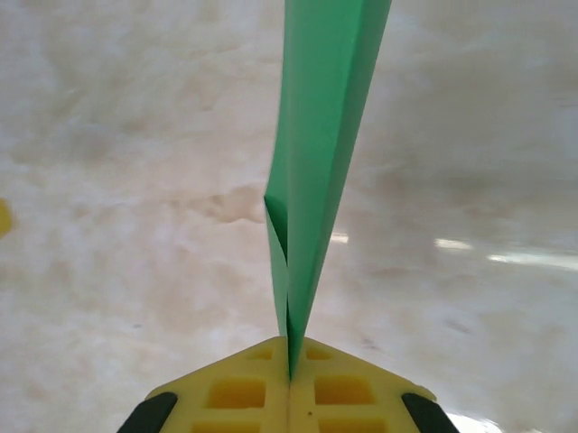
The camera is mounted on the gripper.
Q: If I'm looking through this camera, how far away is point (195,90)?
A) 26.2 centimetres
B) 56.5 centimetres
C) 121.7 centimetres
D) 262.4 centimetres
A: A
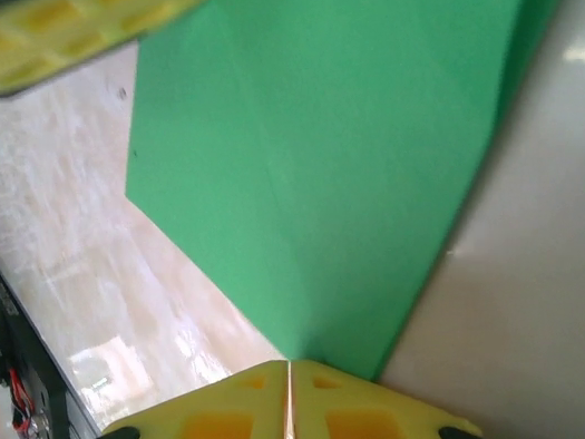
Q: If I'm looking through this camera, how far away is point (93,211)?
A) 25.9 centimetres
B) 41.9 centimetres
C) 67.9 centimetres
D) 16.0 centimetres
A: D
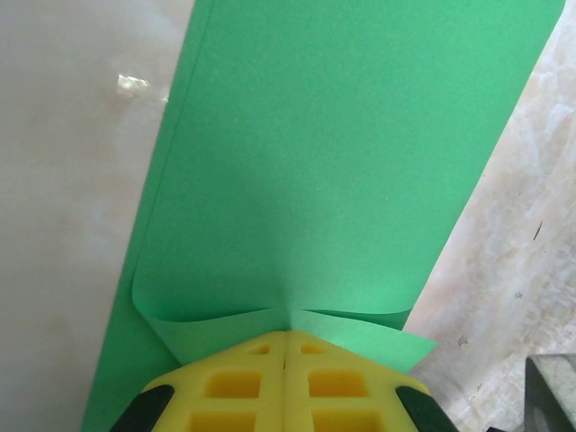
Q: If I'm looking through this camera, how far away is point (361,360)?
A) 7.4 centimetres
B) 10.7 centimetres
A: A
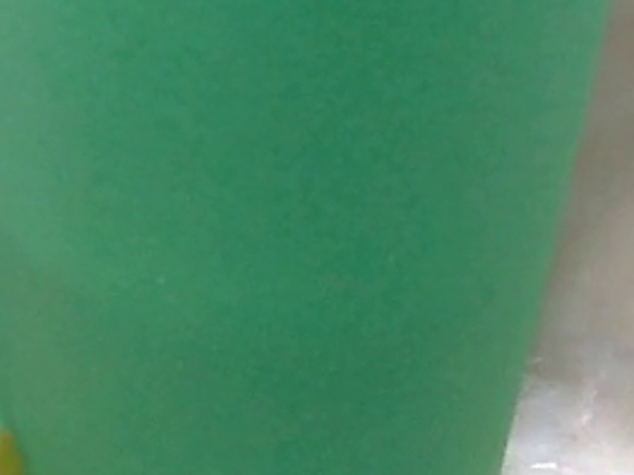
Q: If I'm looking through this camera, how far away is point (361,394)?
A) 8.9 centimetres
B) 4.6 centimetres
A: A
